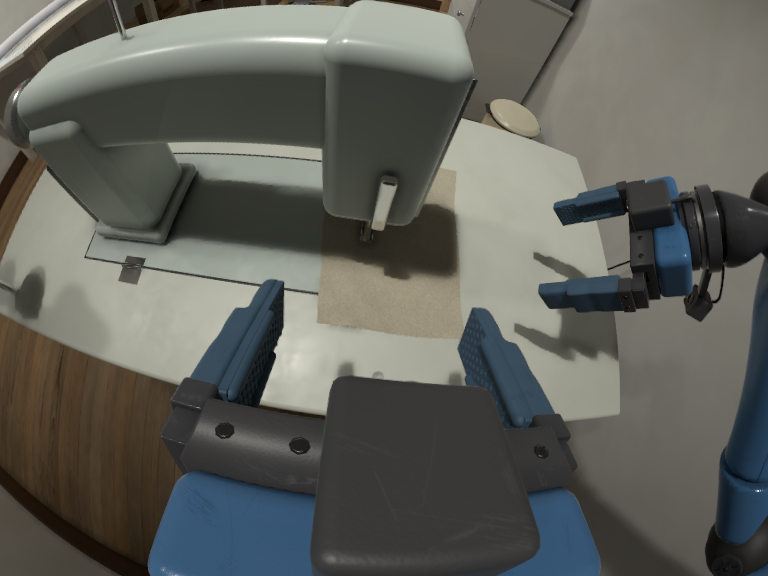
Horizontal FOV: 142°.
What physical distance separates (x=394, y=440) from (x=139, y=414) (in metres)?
1.290

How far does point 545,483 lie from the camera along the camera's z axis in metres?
0.058

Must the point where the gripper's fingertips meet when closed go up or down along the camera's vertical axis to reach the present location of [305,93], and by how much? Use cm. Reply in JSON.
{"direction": "up", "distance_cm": 12.6}

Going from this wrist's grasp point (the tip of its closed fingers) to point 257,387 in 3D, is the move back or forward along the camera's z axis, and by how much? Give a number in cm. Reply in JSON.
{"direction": "back", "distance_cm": 4.6}

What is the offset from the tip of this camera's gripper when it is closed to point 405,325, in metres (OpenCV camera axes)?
(0.026, 0.024, 0.166)

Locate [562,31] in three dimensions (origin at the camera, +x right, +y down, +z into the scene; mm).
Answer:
(865, -1243, 960)

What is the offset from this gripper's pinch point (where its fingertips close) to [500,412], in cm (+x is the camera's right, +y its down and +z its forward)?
(4.9, 3.3, -5.0)

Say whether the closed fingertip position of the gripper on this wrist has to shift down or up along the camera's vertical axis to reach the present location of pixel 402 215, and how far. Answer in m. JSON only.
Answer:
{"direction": "up", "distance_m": 0.075}

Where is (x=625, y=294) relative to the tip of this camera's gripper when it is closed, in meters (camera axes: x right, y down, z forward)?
(0.180, -0.010, 0.021)

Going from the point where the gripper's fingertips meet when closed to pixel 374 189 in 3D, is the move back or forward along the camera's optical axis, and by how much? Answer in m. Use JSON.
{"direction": "forward", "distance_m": 0.067}

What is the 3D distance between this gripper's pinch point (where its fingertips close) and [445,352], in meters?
0.185

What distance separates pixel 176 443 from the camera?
0.061m

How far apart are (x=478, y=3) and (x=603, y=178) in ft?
3.123

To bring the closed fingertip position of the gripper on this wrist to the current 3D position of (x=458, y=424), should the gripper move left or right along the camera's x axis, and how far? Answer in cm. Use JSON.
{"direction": "right", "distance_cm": 1.6}

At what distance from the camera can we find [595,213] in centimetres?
25.6

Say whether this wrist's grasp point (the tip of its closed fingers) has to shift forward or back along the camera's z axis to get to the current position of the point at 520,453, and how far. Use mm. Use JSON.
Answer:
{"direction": "back", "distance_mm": 91}

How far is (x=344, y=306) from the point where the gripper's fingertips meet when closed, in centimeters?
16.3

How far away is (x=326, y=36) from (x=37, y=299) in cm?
51.7

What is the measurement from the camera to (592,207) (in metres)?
0.253

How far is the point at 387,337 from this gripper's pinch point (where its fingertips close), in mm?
164
